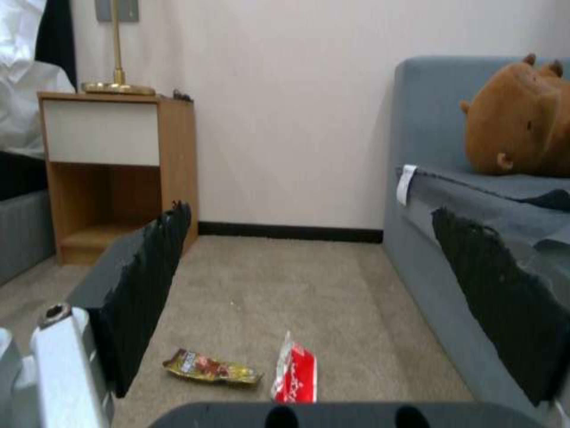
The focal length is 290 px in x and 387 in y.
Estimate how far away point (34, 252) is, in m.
0.97
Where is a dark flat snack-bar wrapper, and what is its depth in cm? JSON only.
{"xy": [211, 366], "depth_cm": 62.6}
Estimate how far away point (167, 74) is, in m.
1.22
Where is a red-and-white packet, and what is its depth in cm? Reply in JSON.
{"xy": [295, 371], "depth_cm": 59.9}
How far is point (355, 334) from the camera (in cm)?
75.1
